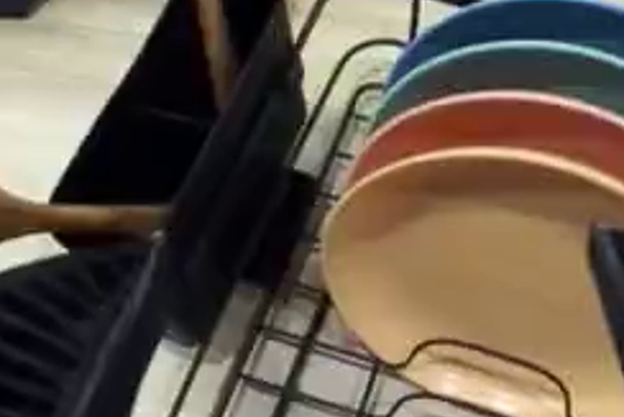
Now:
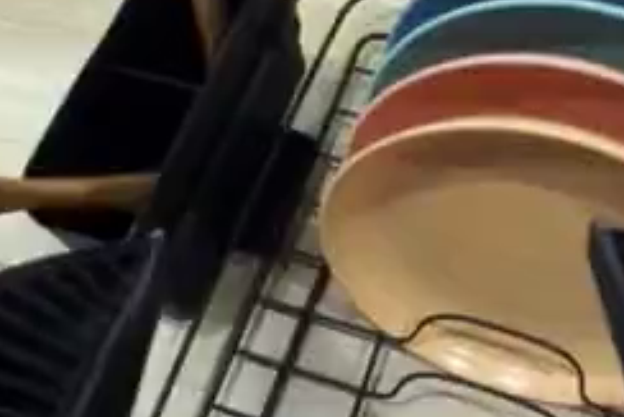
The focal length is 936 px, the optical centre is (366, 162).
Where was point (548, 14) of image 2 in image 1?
[533, 55]
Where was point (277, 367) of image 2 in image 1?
[279, 392]
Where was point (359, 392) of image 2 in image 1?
[357, 415]
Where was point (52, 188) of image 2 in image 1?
[76, 213]
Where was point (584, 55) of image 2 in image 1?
[565, 92]
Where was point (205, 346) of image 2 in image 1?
[211, 374]
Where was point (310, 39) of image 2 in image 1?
[312, 86]
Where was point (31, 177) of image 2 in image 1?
[57, 203]
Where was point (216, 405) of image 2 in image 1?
out of view
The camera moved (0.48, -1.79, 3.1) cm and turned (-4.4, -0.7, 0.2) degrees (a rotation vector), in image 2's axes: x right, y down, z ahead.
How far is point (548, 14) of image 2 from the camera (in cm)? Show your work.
Match in image 1: (533, 55)
Lens distortion: small
Without the rotation = (533, 55) rotated by (4.4, 0.7, -0.2) degrees = (546, -20)
Parallax in y = -20 - 14 = -34 px
Pixels from centre = -20 - 162 = -182 px
Depth = (focal length · move down - pixels from centre · move ahead) / parallax = (936 · (-1.79) - (-182) · 3.1) / (-34) = (-1675.44 - (-564.2)) / (-34) = -1111.24 / (-34) = 32.7 cm
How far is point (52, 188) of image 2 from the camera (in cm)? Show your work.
Match in image 1: (76, 213)
Lens distortion: small
Without the rotation = (76, 213) rotated by (4.4, 0.7, -0.2) degrees = (89, 142)
Parallax in y = 142 - 188 = -46 px
Pixels from centre = 142 - 162 = -20 px
Depth = (focal length · move down - pixels from centre · move ahead) / parallax = (936 · (-1.79) - (-20) · 3.1) / (-46) = (-1675.44 - (-62)) / (-46) = -1613.44 / (-46) = 35.1 cm
